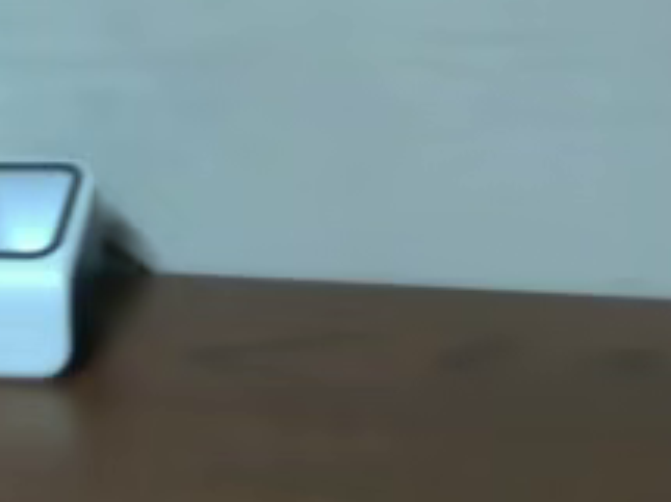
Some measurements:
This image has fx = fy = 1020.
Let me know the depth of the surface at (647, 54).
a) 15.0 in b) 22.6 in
b)
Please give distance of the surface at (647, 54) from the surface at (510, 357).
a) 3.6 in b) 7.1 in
b)
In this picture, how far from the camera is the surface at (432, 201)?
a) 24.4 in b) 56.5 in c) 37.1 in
a)
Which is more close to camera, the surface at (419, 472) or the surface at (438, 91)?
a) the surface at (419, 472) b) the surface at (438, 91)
a)
